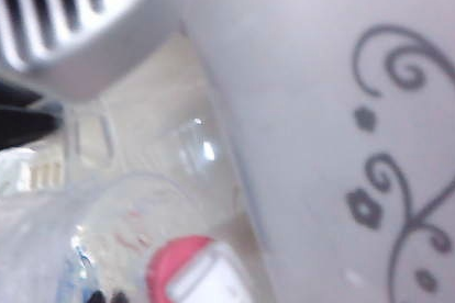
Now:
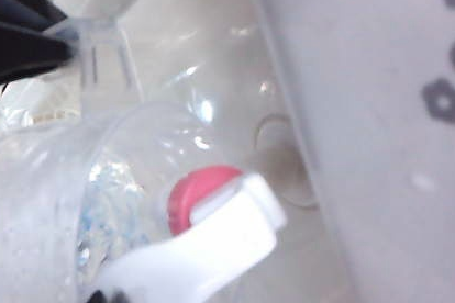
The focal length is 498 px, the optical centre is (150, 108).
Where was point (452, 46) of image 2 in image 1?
[365, 162]
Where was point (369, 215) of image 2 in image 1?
out of view
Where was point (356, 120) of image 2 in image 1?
[297, 214]
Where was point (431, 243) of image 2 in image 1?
out of view
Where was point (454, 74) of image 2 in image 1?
[369, 186]
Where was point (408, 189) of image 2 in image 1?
[343, 282]
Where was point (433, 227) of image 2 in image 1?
out of view
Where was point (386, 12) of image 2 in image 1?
[313, 125]
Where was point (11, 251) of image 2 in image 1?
out of view
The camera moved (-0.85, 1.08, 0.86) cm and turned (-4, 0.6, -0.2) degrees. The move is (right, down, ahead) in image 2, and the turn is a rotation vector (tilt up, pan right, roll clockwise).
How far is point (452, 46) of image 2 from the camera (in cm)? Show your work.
Match in image 1: (365, 162)
Lens distortion: small
Without the rotation = (365, 162) rotated by (4, -0.6, 0.2) degrees = (358, 128)
Parallax in x = 358 − 452 = -94 px
Pixels from centre = 358 − 150 = 208 px
Depth = (focal length × move right − pixels from centre × move ahead) / parallax = (498 × (-0.85) − 208 × 0.86) / (-94) = (-423.3 − 178.88) / (-94) = -602.18 / (-94) = 6.4 cm
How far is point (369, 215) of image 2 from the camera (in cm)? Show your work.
Match in image 1: out of view, so can't triangulate
Estimated depth ≈ 8.6 cm
